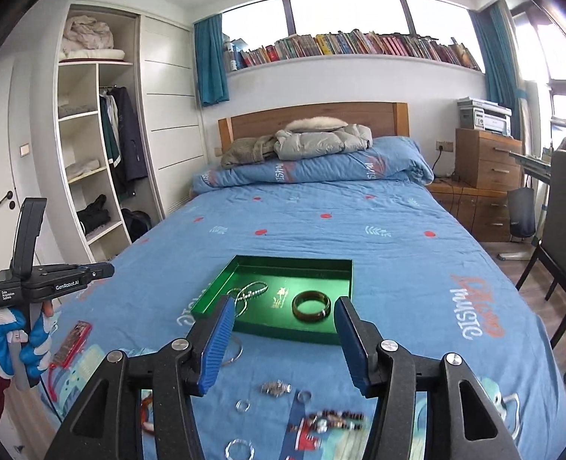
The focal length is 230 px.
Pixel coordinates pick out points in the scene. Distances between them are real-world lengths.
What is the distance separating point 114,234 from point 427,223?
5.959 ft

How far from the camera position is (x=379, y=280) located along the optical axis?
1.576ft

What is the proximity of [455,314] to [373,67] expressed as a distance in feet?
6.026

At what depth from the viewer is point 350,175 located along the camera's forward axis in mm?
1293

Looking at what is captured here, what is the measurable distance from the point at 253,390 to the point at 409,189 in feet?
3.928

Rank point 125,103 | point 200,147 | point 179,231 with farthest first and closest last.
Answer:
1. point 200,147
2. point 125,103
3. point 179,231

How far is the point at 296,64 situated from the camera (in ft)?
5.022

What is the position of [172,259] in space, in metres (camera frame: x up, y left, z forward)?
(-0.094, 0.363, 0.690)

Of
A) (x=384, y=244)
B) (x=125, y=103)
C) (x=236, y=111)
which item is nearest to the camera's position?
(x=384, y=244)

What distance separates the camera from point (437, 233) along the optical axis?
641mm

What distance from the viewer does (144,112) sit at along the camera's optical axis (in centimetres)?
126.4

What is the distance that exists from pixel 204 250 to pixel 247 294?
12.16 inches

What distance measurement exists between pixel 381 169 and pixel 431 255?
0.849 m

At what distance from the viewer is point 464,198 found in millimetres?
1249

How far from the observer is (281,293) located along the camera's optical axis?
0.482 meters

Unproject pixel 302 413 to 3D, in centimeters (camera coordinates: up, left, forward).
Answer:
(-24.7, -2.6, 23.9)

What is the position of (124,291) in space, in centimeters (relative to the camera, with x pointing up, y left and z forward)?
(-17.6, 46.7, 54.5)

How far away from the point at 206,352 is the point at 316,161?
1368mm

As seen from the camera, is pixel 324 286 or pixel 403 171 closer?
pixel 324 286

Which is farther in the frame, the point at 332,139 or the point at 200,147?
the point at 200,147

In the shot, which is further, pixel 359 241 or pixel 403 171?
pixel 403 171

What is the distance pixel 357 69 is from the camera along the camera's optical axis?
1.432 metres

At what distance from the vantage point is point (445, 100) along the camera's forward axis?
131.1cm
